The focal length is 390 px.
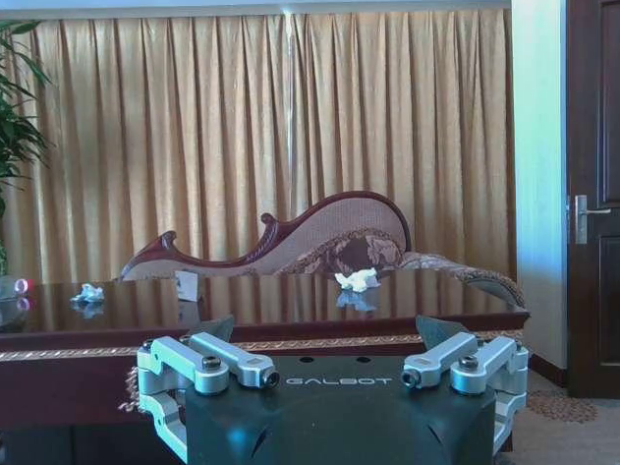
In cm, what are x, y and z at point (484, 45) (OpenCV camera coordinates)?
(125.2, -133.8, 273.8)

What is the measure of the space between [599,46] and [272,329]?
2.12 meters

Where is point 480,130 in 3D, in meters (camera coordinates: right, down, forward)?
(1.226, -0.734, 2.750)

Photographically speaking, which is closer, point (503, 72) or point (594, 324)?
point (594, 324)

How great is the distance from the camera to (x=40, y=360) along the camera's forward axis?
576 millimetres

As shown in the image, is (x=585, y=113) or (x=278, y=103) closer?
(x=585, y=113)

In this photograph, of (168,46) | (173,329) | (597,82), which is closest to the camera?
(173,329)

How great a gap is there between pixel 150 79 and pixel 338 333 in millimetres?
2624

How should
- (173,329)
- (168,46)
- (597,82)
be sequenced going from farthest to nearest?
(168,46) → (597,82) → (173,329)

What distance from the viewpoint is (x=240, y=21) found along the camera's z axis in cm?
262.2

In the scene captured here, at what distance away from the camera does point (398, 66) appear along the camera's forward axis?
8.871ft

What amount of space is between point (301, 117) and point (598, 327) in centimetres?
209.4

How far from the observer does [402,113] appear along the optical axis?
2708 mm

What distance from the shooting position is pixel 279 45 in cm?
263.5

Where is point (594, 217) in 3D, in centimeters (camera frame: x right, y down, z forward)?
(135.4, -7.0, 181.6)

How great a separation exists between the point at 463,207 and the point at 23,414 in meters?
2.71

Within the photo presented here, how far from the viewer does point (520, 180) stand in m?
2.31

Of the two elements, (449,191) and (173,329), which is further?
(449,191)

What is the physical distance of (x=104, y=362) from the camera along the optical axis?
0.58 meters

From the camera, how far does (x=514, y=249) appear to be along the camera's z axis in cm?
275.3

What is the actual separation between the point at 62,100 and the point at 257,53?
137.1 centimetres

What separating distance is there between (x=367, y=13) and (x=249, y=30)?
84.3 cm

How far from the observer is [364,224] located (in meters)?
2.11
